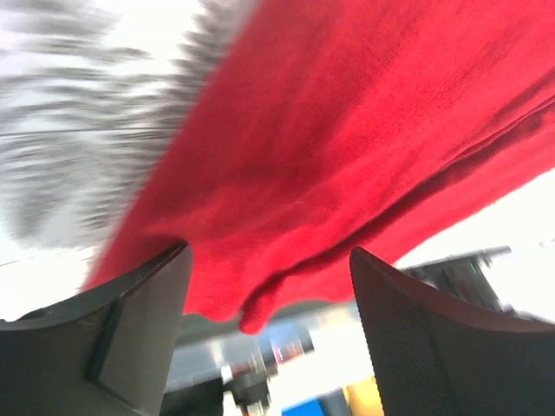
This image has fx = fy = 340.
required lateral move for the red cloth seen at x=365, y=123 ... Right.
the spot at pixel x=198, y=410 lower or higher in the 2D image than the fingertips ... Lower.
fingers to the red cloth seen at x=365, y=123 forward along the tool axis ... 1.3 centimeters.
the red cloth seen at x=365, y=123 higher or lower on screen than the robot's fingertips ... Higher.
